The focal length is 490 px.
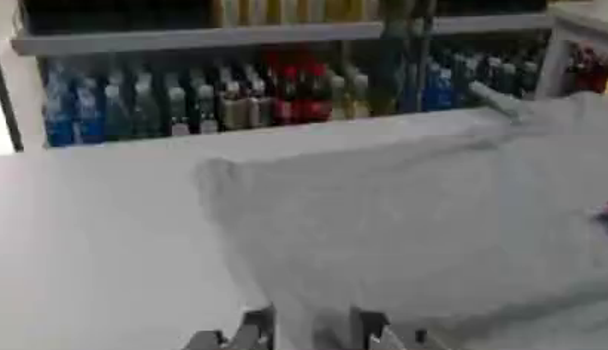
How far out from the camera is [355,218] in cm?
38.2

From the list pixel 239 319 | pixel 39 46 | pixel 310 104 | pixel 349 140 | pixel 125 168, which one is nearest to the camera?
pixel 239 319

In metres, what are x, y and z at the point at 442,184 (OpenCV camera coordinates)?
(0.121, 0.009, 0.433)

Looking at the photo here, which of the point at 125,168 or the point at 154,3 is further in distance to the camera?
the point at 154,3

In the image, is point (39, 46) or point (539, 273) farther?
point (39, 46)

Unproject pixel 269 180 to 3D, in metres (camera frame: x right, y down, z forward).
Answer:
(-0.031, 0.005, 0.428)

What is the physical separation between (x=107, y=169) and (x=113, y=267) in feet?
0.470

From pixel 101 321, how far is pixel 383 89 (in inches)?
47.54

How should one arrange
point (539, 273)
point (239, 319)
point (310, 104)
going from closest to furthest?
1. point (239, 319)
2. point (539, 273)
3. point (310, 104)

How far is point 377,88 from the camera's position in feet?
4.651

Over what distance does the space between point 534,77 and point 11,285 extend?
1565mm

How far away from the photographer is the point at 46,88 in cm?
130.3

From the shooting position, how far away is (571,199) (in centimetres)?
41.6

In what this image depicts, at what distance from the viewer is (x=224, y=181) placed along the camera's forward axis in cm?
42.4

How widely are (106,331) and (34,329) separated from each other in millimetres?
41

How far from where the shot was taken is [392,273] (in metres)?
0.327

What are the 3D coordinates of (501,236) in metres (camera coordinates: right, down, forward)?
(0.148, 0.046, 0.369)

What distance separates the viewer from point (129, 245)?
1.126 feet

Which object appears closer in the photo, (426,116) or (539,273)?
(539,273)

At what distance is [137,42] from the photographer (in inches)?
44.23

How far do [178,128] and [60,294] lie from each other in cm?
99.5

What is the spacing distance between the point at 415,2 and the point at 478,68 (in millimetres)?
379

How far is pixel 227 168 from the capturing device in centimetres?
44.4
